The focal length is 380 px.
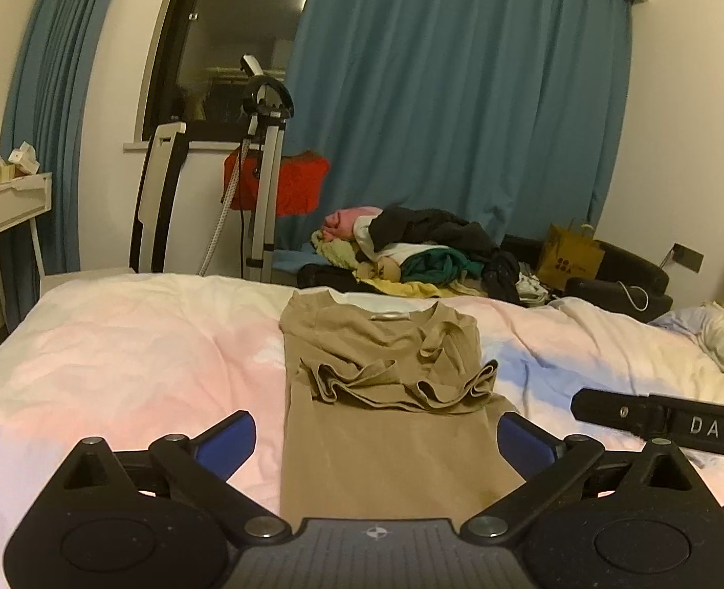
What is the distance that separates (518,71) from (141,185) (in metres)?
1.648

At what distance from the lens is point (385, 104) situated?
1.443 metres

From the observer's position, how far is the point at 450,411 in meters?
0.369

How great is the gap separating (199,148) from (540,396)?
1.518m

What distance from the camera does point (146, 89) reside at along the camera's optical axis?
128.6 cm

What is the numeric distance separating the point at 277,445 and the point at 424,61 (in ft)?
5.193

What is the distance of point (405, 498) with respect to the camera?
26.1 cm

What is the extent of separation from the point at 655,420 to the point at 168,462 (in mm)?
183

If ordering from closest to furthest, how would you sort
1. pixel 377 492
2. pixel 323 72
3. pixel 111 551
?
1. pixel 111 551
2. pixel 377 492
3. pixel 323 72

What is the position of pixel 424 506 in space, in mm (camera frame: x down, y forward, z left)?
(160, 254, -46)

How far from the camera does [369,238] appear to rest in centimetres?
129.7

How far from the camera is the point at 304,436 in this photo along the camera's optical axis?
1.009 feet

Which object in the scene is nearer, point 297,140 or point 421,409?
point 421,409

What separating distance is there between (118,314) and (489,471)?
0.464 metres

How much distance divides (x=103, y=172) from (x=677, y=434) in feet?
6.110

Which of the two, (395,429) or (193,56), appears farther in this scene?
(193,56)

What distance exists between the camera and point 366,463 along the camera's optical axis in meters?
0.292

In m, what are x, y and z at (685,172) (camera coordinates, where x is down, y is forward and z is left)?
(-0.618, 1.228, -1.495)

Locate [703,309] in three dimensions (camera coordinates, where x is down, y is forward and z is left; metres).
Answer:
(0.018, 0.858, -1.100)

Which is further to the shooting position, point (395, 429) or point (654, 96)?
point (654, 96)

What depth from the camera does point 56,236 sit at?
125.8 centimetres

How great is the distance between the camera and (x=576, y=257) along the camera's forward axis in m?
1.542

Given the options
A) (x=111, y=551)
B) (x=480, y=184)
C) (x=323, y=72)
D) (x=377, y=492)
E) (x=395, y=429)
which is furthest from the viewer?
(x=480, y=184)
